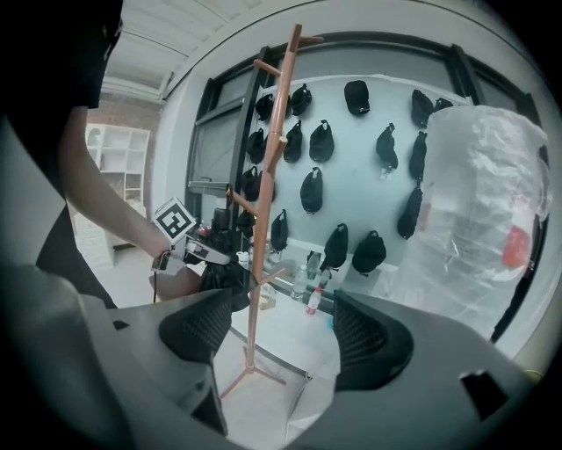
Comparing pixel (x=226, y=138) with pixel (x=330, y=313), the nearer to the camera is pixel (x=330, y=313).
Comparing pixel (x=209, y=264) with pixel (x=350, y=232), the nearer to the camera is pixel (x=209, y=264).
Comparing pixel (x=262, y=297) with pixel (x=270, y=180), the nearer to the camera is pixel (x=270, y=180).
